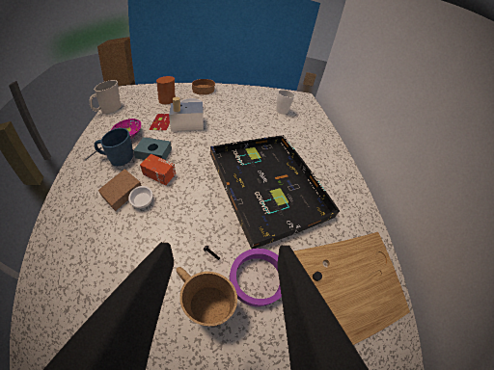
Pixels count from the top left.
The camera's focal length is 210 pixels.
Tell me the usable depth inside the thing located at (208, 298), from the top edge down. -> 3.1in
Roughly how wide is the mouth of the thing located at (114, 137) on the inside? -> 2.6in
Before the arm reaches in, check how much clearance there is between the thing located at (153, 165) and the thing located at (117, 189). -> 1.0in
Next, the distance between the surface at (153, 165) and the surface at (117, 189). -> 3.7in
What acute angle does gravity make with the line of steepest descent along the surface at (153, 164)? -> 89°
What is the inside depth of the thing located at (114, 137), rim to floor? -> 2.3in
